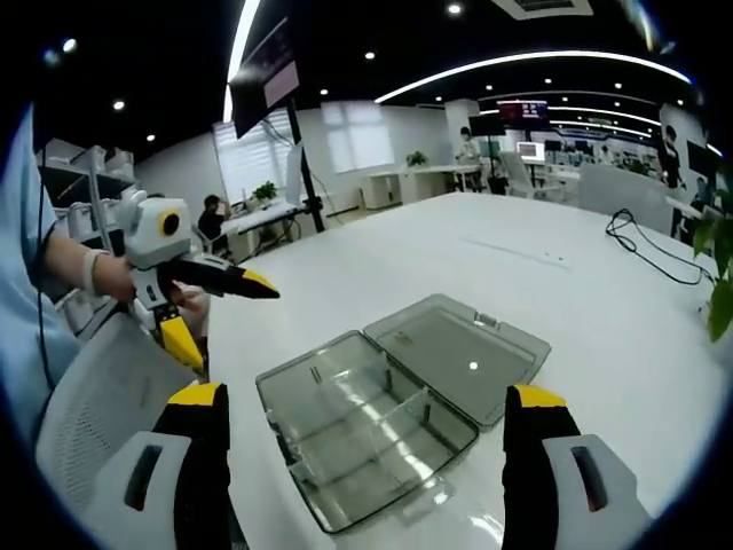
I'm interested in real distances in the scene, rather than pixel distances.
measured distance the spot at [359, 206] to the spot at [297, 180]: 448 cm
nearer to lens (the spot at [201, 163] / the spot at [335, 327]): The spot at [335, 327]
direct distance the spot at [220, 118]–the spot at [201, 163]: 100 cm
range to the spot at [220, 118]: 336 cm
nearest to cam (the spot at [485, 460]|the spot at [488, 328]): The spot at [485, 460]
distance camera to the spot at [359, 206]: 516 cm
